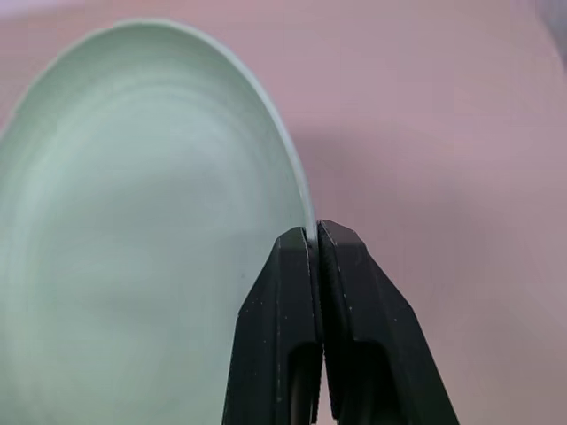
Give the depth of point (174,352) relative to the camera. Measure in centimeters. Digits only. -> 13.0
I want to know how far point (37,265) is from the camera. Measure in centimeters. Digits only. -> 17.6
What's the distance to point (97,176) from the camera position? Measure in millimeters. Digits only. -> 166
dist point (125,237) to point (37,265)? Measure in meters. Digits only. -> 0.061
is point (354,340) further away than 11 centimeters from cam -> No.
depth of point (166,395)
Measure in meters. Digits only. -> 0.128
